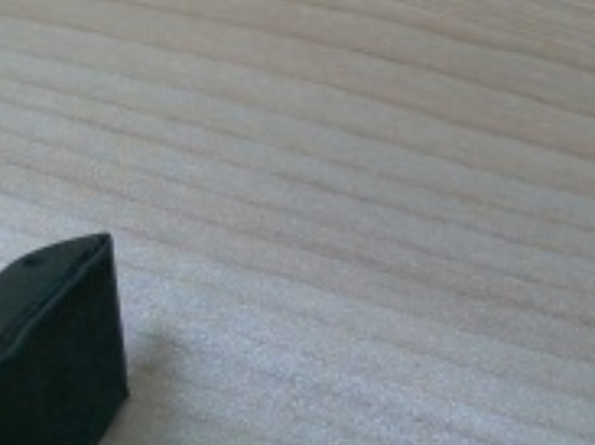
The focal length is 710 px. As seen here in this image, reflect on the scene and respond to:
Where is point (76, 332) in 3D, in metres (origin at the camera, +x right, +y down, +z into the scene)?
(-0.023, 0.012, 0.078)

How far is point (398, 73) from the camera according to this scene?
12.5cm

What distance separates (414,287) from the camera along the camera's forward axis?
0.107 meters

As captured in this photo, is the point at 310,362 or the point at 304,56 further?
the point at 304,56

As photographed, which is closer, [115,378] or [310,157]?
[115,378]

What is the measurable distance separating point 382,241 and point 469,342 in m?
0.021

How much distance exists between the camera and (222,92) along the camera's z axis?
0.415 feet

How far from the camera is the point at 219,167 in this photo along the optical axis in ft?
0.393

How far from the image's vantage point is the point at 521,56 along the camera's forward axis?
125mm

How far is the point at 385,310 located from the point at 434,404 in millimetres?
16

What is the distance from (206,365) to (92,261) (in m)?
0.030

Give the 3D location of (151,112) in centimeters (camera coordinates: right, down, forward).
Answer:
(-2.5, -1.9, 12.6)

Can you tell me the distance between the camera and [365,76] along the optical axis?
12.6cm

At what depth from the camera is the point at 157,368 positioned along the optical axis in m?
0.105

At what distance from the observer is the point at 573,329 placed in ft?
0.333

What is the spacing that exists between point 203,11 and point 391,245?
0.196ft

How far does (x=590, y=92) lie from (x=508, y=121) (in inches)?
0.63

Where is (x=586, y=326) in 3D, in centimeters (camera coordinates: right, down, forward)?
(4.3, 1.5, 10.2)

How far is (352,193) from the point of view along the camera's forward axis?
0.115 meters

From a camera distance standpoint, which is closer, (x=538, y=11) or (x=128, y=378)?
(x=128, y=378)
